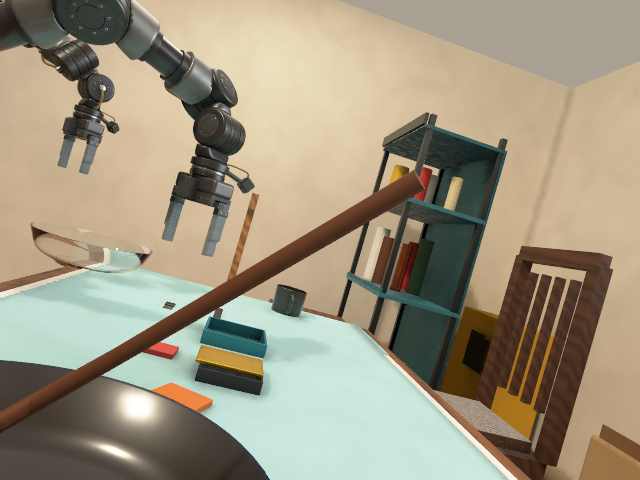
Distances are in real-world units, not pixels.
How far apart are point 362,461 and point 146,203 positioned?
289.5 cm

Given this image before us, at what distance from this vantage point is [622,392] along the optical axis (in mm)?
2451

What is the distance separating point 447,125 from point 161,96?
81.38 inches

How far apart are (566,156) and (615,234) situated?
89.5cm

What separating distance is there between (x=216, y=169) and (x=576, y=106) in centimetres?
354.5

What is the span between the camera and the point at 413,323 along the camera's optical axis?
2.91 m

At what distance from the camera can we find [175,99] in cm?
319.7

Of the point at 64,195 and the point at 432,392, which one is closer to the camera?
the point at 432,392

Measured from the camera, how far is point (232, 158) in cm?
327.1

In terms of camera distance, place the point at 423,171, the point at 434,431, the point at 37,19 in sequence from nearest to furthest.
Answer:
the point at 37,19 → the point at 434,431 → the point at 423,171

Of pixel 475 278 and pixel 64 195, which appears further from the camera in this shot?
pixel 475 278

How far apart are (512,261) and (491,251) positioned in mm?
193

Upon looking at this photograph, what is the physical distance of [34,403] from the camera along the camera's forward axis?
27.5cm

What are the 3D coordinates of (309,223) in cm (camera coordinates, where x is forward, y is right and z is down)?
(337.2, -7.6, -11.9)

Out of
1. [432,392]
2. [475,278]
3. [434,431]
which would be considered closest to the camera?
[434,431]

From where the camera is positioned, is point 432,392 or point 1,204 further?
point 1,204

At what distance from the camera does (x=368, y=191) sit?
342.8cm

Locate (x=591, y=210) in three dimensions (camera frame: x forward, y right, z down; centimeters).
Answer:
(305.6, 178.0, -19.3)

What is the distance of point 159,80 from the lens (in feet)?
10.42

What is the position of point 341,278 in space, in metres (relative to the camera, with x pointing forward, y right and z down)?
(3.424, 0.158, 0.283)

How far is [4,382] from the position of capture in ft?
1.43

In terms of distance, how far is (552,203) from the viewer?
136.83 inches

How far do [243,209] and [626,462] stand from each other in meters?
2.53
